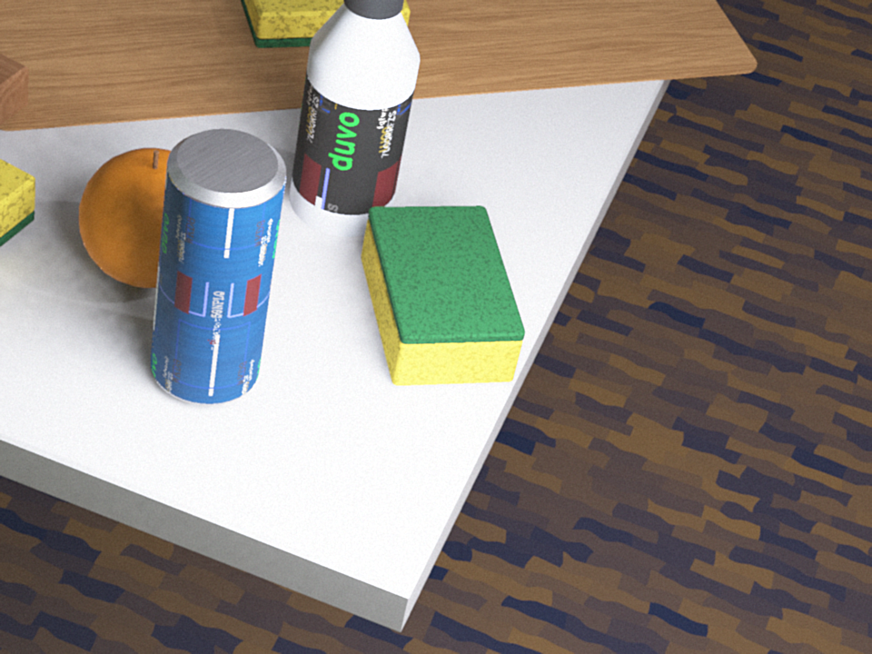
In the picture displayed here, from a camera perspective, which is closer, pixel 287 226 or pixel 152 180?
pixel 152 180

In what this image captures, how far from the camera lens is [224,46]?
3.898 feet

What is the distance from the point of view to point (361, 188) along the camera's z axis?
3.493 ft

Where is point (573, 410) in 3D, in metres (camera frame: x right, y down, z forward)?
(0.133, 0.080, 1.971)

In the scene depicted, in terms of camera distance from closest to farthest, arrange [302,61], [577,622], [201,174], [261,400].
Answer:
1. [201,174]
2. [261,400]
3. [302,61]
4. [577,622]

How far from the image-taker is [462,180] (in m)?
1.136

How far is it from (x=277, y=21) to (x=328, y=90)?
169mm

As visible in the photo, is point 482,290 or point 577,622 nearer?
point 482,290

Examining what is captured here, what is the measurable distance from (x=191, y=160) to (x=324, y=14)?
0.306m

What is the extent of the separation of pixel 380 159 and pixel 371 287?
0.219 ft

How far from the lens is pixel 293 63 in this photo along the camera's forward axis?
3.895 ft

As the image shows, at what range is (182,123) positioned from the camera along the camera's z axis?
1.134 meters

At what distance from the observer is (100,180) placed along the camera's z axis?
100.3 centimetres

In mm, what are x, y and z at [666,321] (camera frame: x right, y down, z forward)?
(235, -6, 2084)

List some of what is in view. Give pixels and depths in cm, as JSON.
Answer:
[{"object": "sponge", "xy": [441, 295], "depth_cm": 101.2}]

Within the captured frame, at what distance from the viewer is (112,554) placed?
1.758 metres

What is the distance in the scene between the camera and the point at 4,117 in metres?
1.105

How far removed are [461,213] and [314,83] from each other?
0.102 meters
